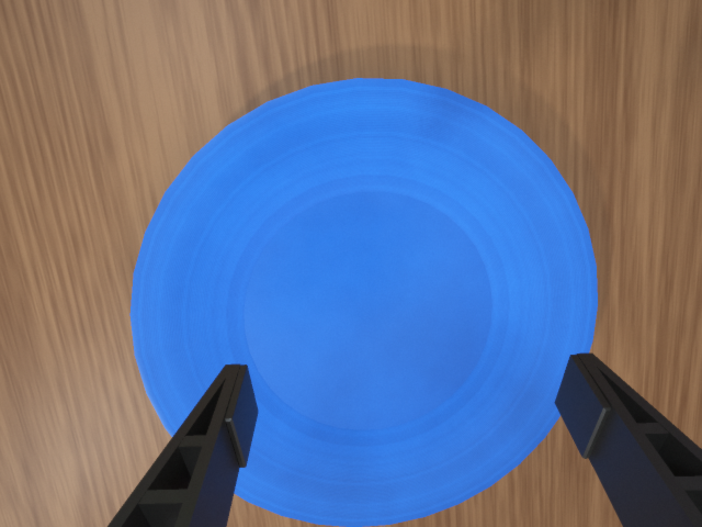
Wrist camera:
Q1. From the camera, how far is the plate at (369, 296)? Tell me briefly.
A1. Maybe 20.6 centimeters.

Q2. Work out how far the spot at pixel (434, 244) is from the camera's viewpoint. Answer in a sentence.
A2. Its depth is about 20.4 centimeters.

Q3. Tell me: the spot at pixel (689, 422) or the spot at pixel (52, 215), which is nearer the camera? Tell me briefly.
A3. The spot at pixel (52, 215).

